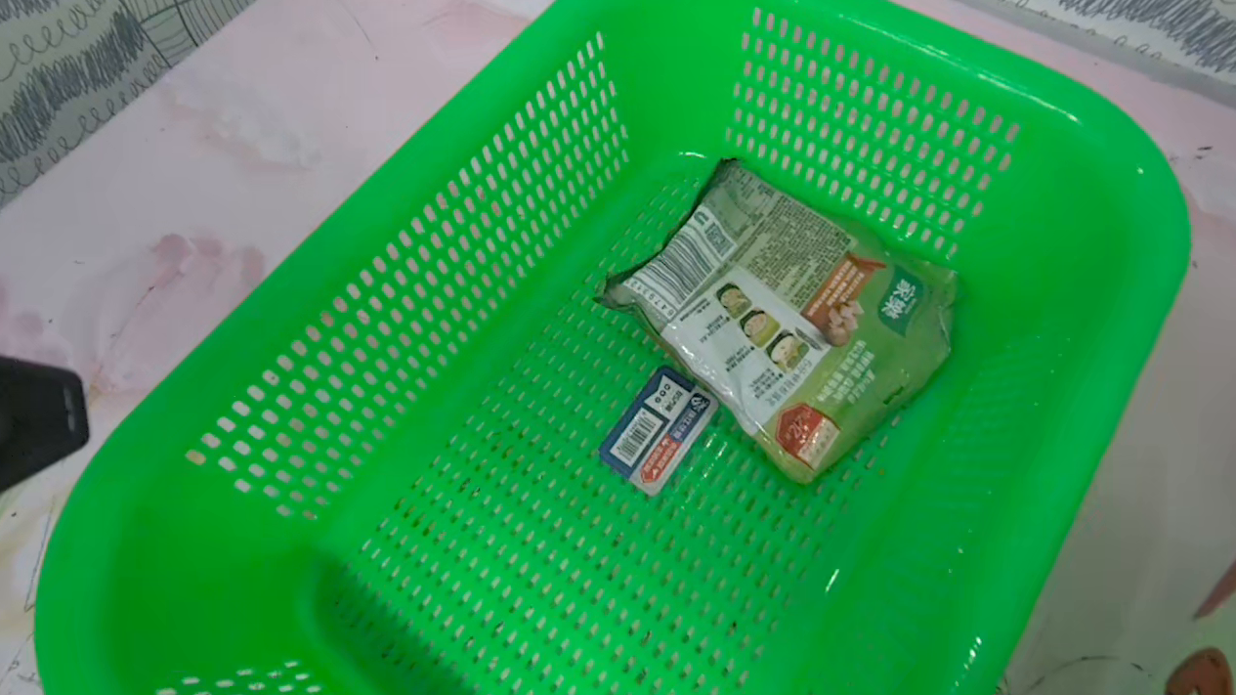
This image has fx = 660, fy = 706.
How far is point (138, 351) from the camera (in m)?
0.35
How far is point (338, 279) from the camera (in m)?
0.25
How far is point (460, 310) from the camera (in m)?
0.31
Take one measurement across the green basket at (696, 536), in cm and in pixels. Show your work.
Physical span ~ 27.0 cm
Edges: (231, 316), (998, 679)
Span in the image = sqrt((998 - 231)**2 + (679 - 316)**2) = 849 px
